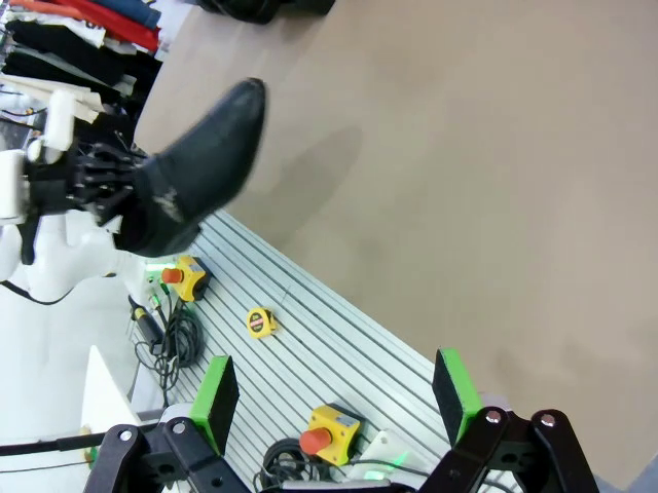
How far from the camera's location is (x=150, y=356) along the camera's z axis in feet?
3.06

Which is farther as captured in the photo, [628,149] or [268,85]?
[268,85]

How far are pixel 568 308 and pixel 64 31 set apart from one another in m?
1.84

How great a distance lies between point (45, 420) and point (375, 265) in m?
2.23

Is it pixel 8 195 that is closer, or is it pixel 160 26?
pixel 8 195

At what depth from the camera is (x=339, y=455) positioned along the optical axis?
1.741 ft

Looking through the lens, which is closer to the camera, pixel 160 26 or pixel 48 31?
pixel 48 31

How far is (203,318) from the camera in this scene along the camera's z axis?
84.4 cm

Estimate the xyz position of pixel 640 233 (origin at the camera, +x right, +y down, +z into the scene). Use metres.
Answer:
(0.302, -0.019, 0.273)

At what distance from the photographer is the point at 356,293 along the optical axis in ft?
1.49

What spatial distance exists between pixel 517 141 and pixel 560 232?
108 mm

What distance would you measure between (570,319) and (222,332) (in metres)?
0.69

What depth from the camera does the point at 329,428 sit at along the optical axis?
546mm

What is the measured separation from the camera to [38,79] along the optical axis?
1.18 m

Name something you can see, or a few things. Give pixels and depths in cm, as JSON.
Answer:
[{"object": "tape measure", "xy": [262, 324], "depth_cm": 70.3}]

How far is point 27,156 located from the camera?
0.915 ft

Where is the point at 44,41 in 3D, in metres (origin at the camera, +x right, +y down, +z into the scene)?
(-1.206, -0.898, 1.054)

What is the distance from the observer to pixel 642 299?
0.27 m
